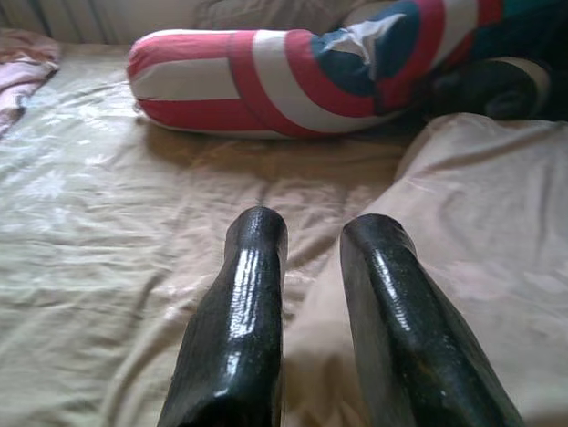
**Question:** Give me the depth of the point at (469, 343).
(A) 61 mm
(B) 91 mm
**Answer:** A

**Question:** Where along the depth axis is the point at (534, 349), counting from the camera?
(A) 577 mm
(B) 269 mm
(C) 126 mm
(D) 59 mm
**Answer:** B

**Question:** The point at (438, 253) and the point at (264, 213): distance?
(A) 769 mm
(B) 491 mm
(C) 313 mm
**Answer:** C

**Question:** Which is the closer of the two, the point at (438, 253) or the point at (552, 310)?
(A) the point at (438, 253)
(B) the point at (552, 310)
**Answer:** B

